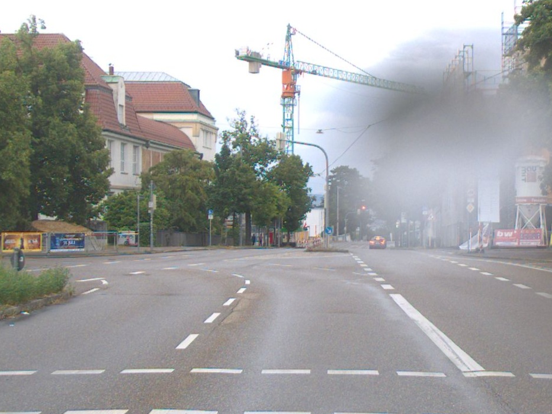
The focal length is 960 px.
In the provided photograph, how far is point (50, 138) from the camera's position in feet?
193

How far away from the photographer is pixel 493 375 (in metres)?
9.49

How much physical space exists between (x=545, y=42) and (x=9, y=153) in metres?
27.8

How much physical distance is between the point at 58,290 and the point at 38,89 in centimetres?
4349

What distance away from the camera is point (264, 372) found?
9610 millimetres

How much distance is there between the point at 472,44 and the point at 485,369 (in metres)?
67.5

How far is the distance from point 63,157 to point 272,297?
1664 inches

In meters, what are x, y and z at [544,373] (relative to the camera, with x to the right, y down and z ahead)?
(2.75, 1.63, 9.62)

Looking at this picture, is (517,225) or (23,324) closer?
(23,324)

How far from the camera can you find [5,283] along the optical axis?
645 inches

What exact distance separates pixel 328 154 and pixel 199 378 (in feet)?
149

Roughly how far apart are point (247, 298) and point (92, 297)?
3265 mm

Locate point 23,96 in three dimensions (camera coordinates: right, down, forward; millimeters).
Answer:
(-13495, -5616, 52514)

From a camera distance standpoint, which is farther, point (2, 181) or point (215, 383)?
point (2, 181)

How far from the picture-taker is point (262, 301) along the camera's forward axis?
18.2 meters

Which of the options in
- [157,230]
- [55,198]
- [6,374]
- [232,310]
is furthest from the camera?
[157,230]

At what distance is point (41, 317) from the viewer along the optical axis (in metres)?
15.8

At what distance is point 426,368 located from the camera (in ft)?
32.7

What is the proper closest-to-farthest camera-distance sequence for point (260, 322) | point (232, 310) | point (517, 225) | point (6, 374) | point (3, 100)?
point (6, 374) < point (260, 322) < point (232, 310) < point (3, 100) < point (517, 225)

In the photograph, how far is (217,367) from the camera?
32.6ft

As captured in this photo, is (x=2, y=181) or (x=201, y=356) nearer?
(x=201, y=356)

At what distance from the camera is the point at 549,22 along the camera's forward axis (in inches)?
1717

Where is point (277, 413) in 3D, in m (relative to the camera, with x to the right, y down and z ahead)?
(0.01, 1.52, 7.40)
